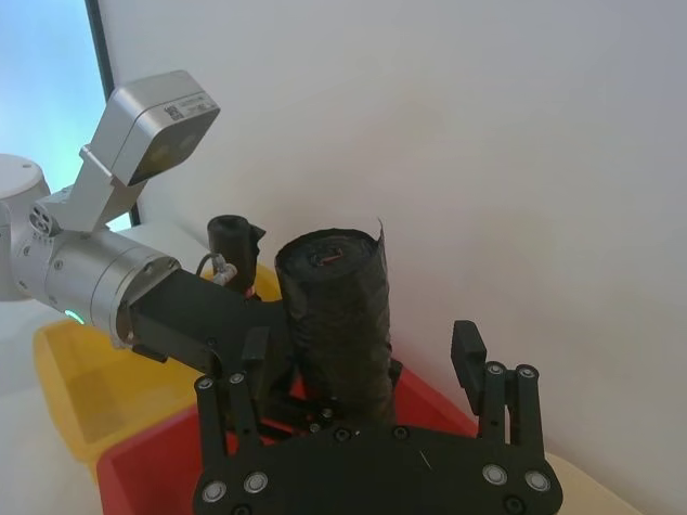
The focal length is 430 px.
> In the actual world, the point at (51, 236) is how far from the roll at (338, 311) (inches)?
Best guess: 6.8 in.
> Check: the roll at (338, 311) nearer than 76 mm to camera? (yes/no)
No
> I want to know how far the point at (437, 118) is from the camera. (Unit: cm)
32.8 cm.
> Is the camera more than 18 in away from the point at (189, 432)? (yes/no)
No
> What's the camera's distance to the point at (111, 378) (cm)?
That's 44.1 cm.
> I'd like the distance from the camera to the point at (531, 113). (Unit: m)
Around 0.276 m.
